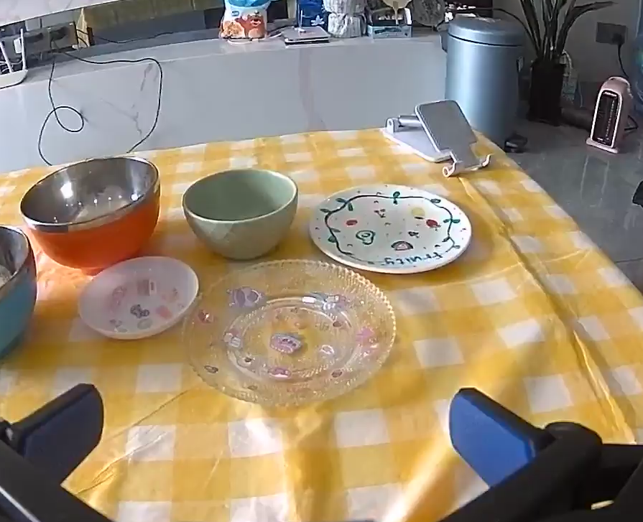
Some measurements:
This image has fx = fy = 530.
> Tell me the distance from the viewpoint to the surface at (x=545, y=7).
164.1 cm
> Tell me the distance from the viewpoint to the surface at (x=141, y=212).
40.4 cm
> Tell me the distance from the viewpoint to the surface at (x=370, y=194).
51.2 cm
